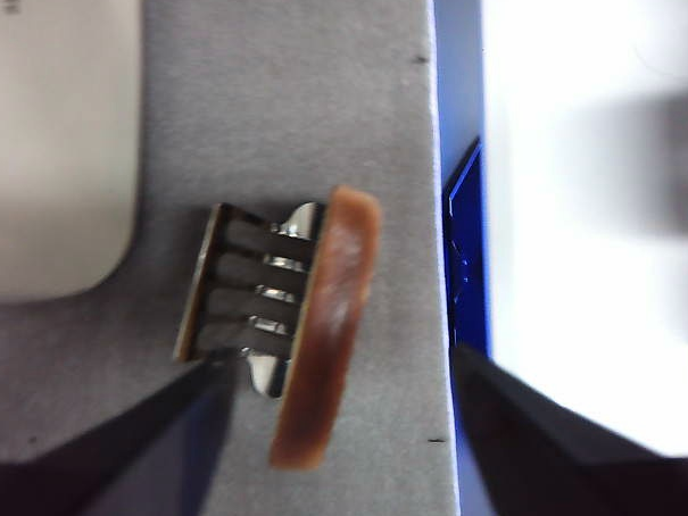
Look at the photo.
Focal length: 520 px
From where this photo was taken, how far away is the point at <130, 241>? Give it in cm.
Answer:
30.9 cm.
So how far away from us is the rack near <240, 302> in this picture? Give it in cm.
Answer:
31.1 cm.
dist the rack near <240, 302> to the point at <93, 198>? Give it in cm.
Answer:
9.8 cm.
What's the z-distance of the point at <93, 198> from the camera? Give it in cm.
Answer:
26.7 cm.
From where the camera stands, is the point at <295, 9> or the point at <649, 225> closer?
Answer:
The point at <649, 225>.
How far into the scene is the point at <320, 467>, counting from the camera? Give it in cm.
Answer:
29.8 cm.
